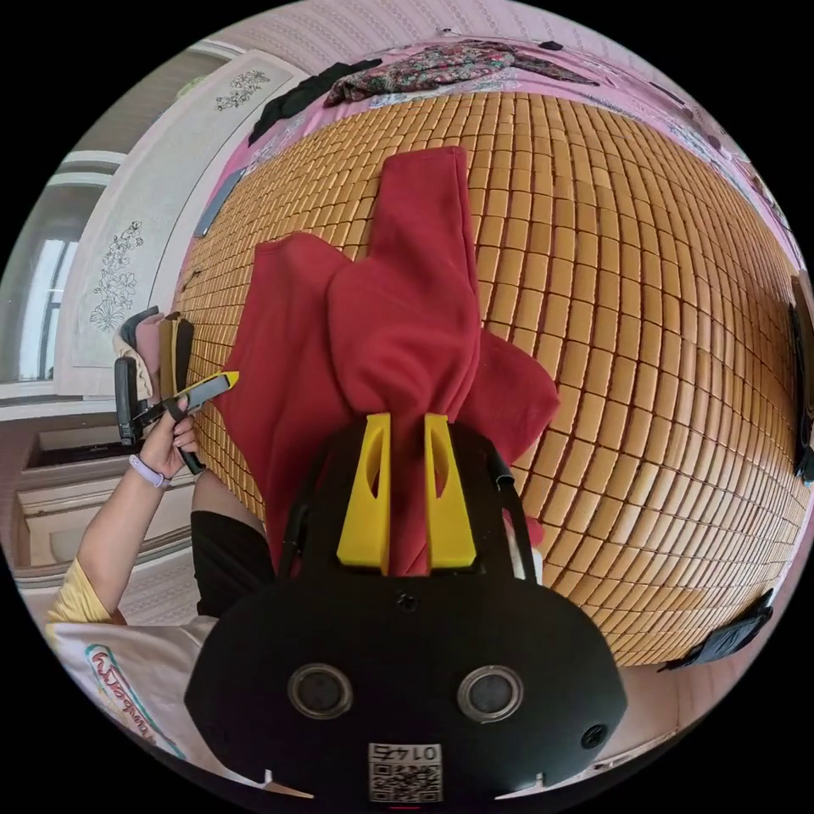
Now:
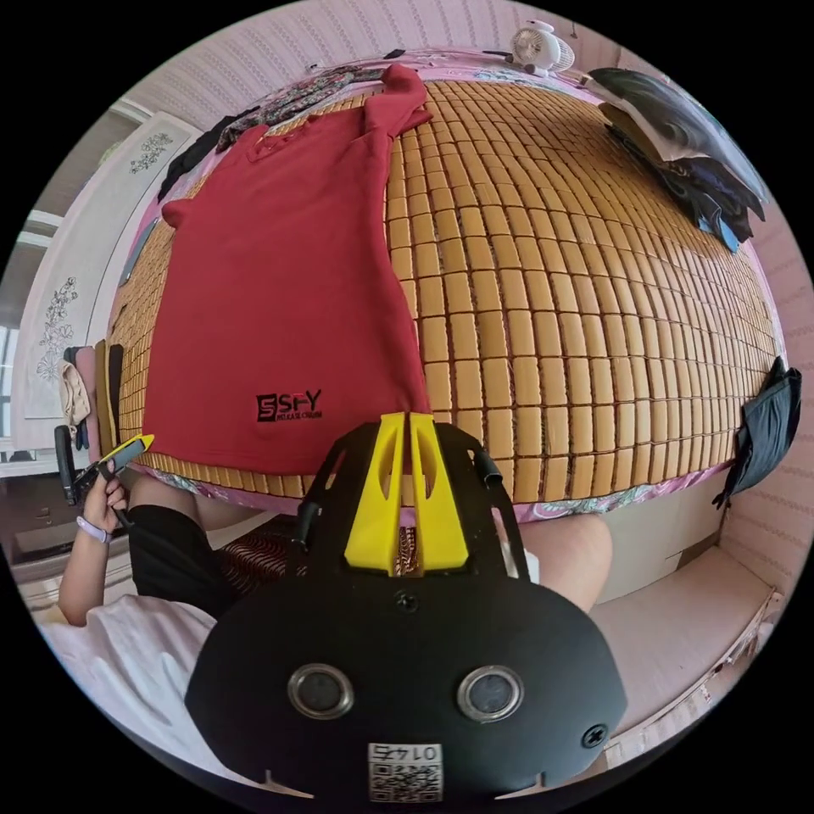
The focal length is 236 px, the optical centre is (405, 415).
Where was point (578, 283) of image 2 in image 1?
[668, 565]
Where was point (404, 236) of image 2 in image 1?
[578, 473]
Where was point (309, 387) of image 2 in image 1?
hidden
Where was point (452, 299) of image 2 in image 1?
[577, 560]
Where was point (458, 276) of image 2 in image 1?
[595, 543]
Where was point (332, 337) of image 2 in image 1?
hidden
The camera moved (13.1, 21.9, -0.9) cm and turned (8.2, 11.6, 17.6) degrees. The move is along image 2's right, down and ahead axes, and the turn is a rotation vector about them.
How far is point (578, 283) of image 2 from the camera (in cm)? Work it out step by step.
In image 1: (668, 565)
Lens distortion: too large to triangulate
Depth ≈ 17.0 cm
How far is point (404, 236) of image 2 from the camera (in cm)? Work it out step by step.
In image 1: (578, 473)
Lens distortion: too large to triangulate
Depth ≈ 20.5 cm
